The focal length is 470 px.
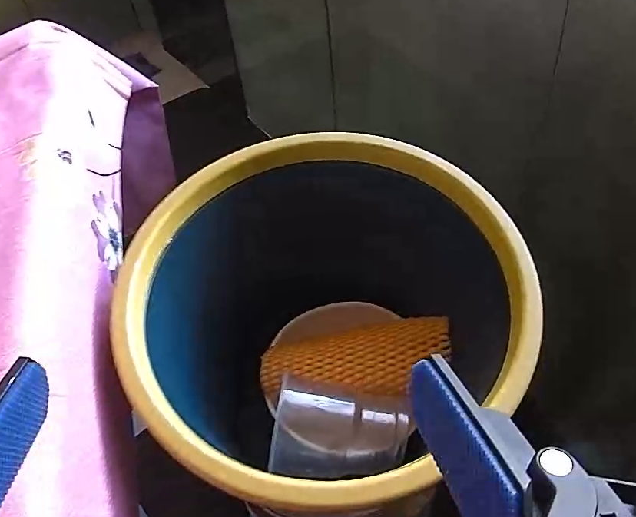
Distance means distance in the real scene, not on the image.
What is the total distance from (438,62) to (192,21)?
36.54 inches

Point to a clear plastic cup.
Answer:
(335,427)

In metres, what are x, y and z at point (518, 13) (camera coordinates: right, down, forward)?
(0.229, -0.253, 0.429)

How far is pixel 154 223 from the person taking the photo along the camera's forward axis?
275 mm

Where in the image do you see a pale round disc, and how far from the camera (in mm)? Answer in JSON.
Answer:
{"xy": [327, 323], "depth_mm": 390}

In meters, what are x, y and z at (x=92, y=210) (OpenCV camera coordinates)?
(-0.145, -0.031, 0.281)

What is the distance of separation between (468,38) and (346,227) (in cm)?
33.6

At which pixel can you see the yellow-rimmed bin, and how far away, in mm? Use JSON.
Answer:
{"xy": [150, 268], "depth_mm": 267}

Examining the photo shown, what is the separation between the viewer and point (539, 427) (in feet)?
2.516

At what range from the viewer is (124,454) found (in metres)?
0.215

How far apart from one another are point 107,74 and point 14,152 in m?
0.172

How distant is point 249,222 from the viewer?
32.7cm

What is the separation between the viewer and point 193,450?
0.636 feet

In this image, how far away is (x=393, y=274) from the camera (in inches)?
14.16

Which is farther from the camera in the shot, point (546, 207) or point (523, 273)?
point (546, 207)

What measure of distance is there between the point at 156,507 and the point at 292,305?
605mm

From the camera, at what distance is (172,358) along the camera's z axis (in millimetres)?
272

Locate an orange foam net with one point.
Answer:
(354,358)

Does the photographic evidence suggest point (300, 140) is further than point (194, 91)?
No

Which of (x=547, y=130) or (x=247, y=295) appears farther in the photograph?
(x=547, y=130)

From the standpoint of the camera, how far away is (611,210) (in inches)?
18.17
